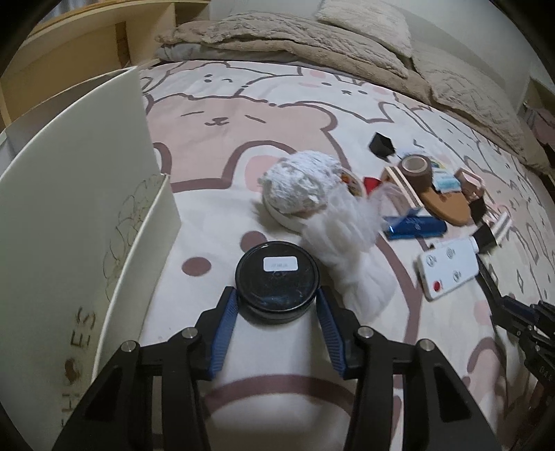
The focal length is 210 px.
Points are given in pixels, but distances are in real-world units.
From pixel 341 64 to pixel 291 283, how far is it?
0.68m

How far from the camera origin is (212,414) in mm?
82

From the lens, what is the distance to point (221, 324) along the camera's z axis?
8.3 cm

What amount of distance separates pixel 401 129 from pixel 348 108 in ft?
0.33

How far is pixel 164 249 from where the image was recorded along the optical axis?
5.11 inches

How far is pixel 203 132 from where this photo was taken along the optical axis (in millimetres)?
236

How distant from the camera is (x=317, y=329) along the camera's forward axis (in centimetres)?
11.8

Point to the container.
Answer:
(86,215)

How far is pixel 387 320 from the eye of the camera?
123 mm

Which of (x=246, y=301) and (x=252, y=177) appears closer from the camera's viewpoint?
(x=246, y=301)

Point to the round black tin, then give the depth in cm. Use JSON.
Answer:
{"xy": [276, 282], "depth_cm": 11.2}

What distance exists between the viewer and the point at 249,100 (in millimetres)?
300

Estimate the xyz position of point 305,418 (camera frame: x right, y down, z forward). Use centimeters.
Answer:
(1.6, 10.0, 8.5)

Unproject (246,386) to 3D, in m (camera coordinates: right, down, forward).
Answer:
(-0.016, 0.081, 0.095)

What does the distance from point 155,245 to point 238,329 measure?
0.233 ft

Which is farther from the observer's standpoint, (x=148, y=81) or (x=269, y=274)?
(x=148, y=81)

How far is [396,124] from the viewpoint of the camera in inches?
11.82

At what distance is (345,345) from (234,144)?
0.745 feet

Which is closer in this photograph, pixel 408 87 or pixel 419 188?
pixel 419 188
